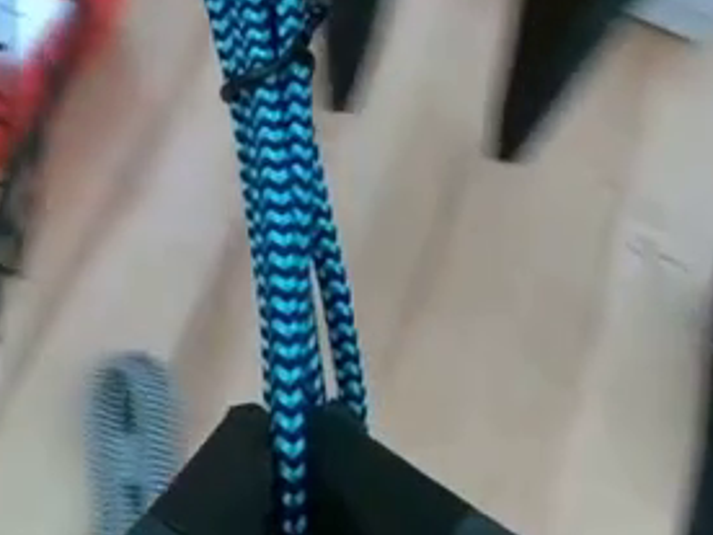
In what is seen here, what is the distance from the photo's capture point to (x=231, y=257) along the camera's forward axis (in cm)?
30.7

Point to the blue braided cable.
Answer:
(272, 254)

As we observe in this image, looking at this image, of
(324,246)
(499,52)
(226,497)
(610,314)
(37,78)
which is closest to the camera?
(226,497)

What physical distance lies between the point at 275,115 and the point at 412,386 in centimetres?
22.4

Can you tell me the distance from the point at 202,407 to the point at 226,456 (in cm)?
19.8

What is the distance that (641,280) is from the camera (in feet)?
1.160

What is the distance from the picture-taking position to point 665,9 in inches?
15.93

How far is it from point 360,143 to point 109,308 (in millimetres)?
124

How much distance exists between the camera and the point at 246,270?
1.004 ft

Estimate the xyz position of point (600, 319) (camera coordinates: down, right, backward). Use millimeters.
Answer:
(20, 90, -341)

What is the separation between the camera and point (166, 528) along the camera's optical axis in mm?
69

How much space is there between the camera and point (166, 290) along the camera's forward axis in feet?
0.962

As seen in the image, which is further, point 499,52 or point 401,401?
point 499,52

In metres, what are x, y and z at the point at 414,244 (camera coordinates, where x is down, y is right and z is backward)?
(-0.009, 0.021, -0.331)

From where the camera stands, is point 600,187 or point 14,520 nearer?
point 14,520

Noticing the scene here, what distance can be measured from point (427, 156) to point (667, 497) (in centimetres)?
15.3

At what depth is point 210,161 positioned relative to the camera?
12.65 inches

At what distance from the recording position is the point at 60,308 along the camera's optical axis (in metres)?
0.278
